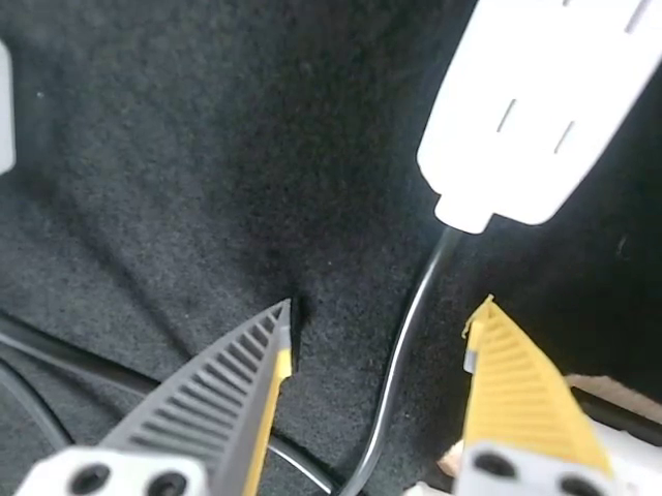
> Say the depth of the white rectangular outlet socket located at [538, 103].
Options: 8.3 centimetres | 4.3 centimetres
8.3 centimetres
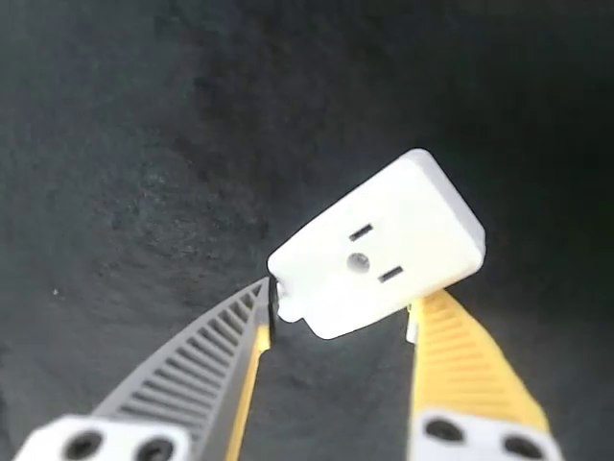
> Say the depth of pixel [34, 299].
Options: 8.7 centimetres | 4.0 centimetres | 1.9 centimetres | 19.0 centimetres
19.0 centimetres
